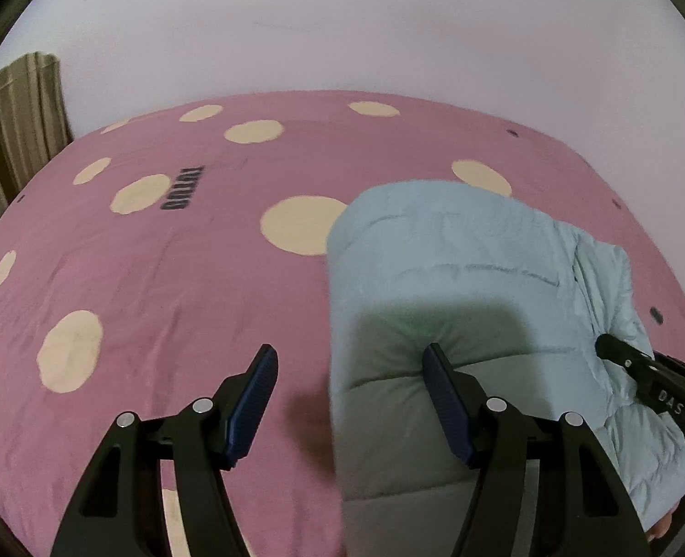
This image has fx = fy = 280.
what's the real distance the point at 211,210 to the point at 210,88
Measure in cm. about 57.3 cm
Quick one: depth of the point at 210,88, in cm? about 59.5 cm
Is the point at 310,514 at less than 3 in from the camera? nope
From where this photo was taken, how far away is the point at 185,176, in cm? about 35.6 cm
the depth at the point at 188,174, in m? about 0.359 m
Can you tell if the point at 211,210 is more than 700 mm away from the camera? nope
